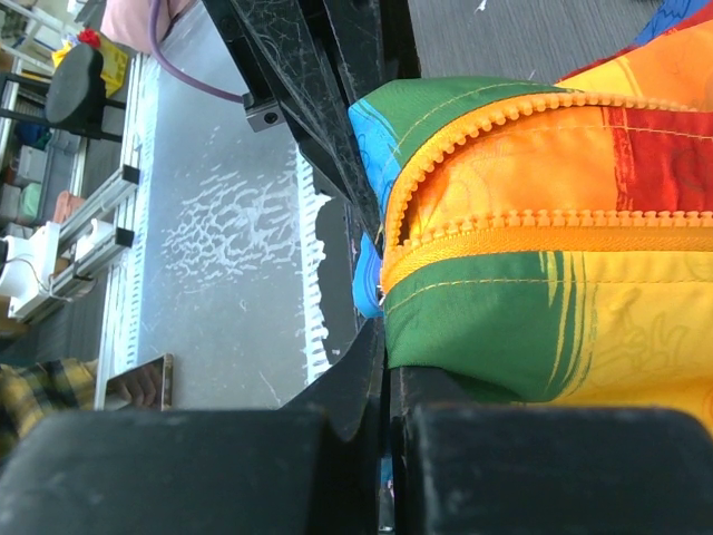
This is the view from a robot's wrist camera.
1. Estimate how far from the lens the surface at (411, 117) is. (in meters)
0.128
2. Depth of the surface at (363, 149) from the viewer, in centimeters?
15.5
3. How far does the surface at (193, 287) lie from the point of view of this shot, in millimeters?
626
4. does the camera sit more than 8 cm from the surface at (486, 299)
Yes
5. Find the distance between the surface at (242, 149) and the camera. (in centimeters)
62.2
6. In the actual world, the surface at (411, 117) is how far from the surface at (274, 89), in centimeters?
8.4
